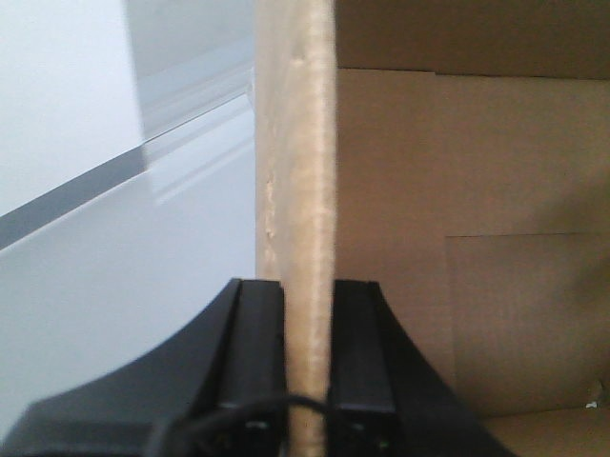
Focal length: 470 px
Query: depth from camera for the point at column 600, row 390
In meters, please. Reply in plain English.
Result: Roughly 0.348 metres from the viewpoint.
Query: The point at column 151, row 402 or the point at column 516, row 163, which one's closer? Reply in plain English.
Result: The point at column 151, row 402 sits closer.
Query: How far back is the point at column 557, row 339 relative to the point at column 330, row 203, as seen by the camera, in meters? Reply in plain English.
Result: That's about 0.261 metres.
Query: Tell me which of the point at column 253, row 408 and the point at column 512, row 247 sits nearer to the lens. Reply in plain English.
Result: The nearer one is the point at column 253, row 408.
Query: Roughly how far is the point at column 516, row 163 from the point at column 330, row 203 in the actual scene, in meters? Reply in plain English.
Result: My estimate is 0.325 metres.
